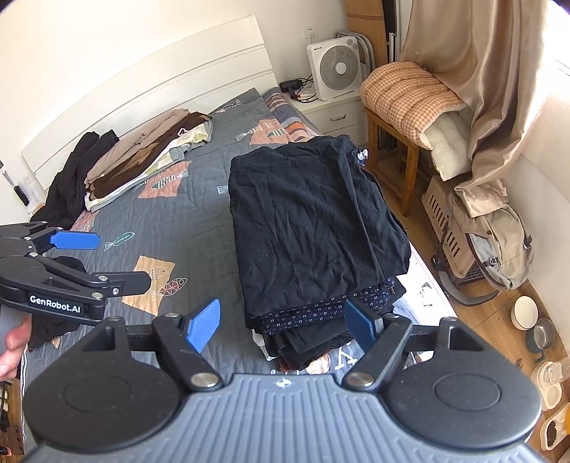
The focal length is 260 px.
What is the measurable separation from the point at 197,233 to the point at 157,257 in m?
0.174

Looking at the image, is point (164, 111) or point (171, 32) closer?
point (171, 32)

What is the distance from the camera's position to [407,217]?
129.0cm

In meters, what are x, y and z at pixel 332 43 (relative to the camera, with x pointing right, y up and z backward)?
(0.269, 1.062, -1.129)

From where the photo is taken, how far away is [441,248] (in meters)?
1.025

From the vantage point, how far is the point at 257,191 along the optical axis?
0.509m

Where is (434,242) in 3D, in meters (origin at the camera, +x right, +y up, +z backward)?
(0.746, -0.016, -1.152)

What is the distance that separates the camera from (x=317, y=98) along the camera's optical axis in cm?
141.8

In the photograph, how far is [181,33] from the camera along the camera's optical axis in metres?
1.103

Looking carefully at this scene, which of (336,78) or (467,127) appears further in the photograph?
(336,78)

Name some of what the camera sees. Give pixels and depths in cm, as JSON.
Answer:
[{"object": "bed", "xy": [200, 221], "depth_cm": 92.0}, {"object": "loose black garment", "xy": [71, 175], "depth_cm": 106.1}]

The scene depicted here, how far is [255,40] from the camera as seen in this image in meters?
1.229

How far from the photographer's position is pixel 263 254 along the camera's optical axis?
1.404 ft

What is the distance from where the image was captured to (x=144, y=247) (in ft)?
2.999

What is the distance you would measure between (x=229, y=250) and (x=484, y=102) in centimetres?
108.5

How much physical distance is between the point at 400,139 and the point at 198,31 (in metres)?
1.272

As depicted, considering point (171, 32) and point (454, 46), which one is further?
point (171, 32)

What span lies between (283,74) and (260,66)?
219mm
